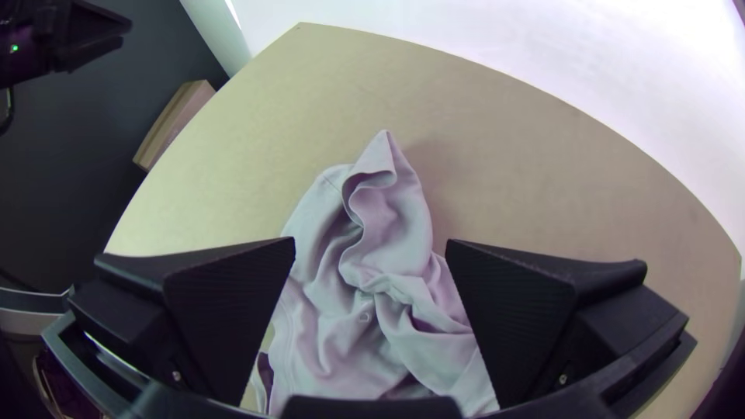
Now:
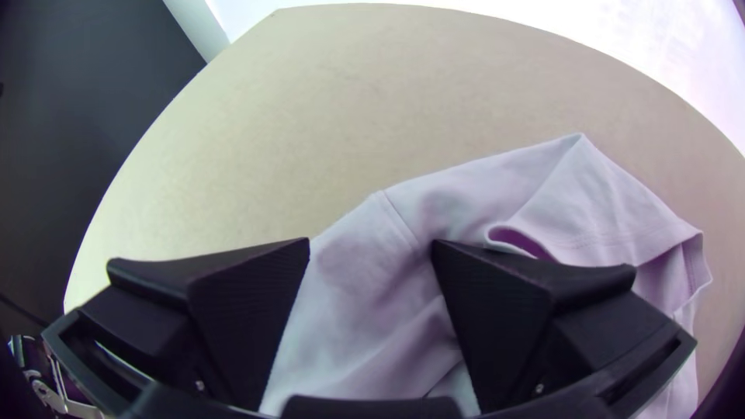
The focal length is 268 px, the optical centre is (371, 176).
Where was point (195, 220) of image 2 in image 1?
[280, 169]
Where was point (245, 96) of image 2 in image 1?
[300, 97]
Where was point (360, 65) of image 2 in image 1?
[375, 86]
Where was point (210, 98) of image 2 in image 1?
[266, 94]
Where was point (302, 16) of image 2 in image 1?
[327, 38]
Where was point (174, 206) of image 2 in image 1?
[258, 163]
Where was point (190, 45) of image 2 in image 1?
[197, 34]
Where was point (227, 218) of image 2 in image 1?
[307, 166]
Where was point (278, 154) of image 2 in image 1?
[334, 133]
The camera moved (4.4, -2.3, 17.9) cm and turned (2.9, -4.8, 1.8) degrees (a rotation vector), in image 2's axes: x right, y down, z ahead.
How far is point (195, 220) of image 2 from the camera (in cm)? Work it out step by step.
In image 1: (280, 169)
Lens distortion: too large to triangulate
Estimated depth ≈ 17.1 cm
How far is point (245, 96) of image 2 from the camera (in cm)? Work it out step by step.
In image 1: (300, 97)
Lens distortion: too large to triangulate
Estimated depth ≈ 24.1 cm
